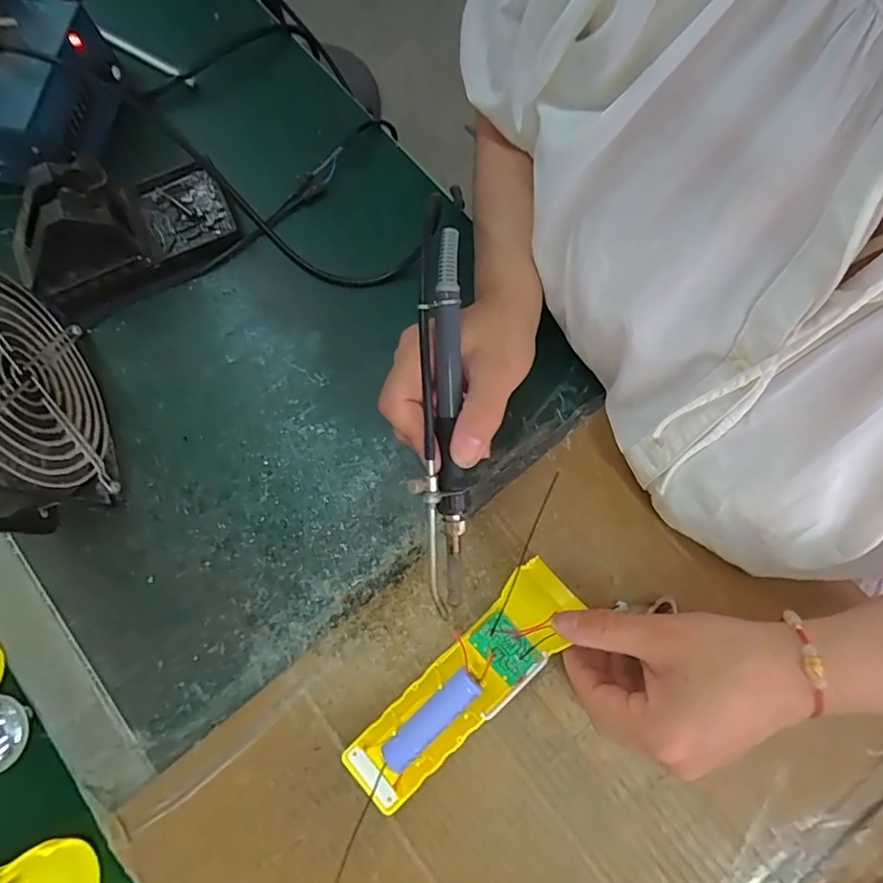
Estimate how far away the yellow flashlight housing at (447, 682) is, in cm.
30.9
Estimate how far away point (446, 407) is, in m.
0.27
